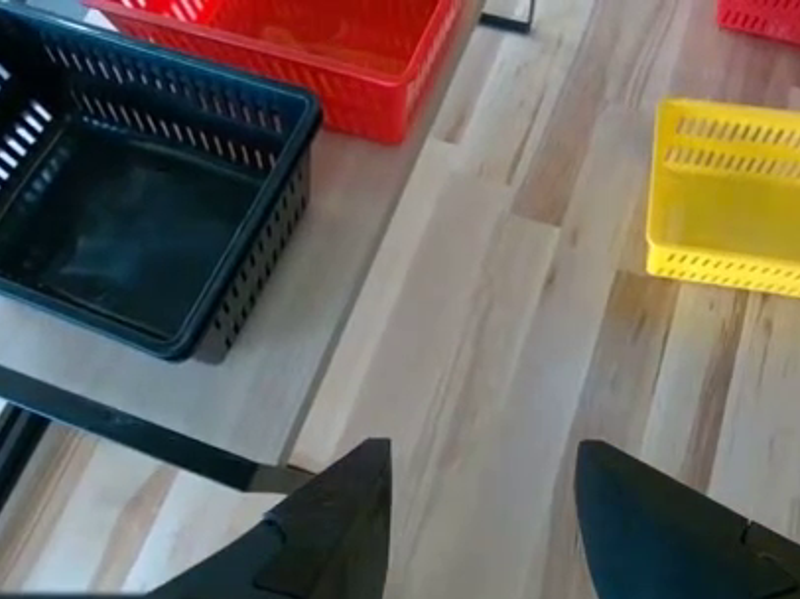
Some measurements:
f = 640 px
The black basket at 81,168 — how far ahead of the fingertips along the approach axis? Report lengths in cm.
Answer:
21.2
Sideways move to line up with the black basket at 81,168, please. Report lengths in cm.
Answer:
17.8 left
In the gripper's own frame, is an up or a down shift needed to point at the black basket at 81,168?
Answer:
up
